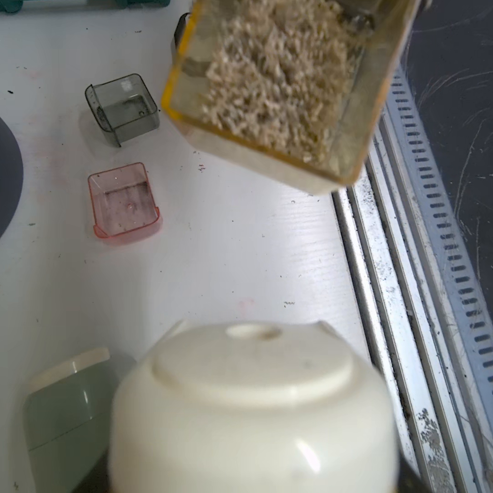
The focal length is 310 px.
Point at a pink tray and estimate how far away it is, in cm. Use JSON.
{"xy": [123, 204], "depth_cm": 29.5}
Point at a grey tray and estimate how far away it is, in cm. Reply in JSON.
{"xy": [123, 111], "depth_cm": 32.0}
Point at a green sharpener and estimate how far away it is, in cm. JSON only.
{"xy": [69, 406], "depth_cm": 17.6}
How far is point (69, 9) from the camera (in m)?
0.36
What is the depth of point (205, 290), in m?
0.28
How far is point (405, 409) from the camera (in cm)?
27.8
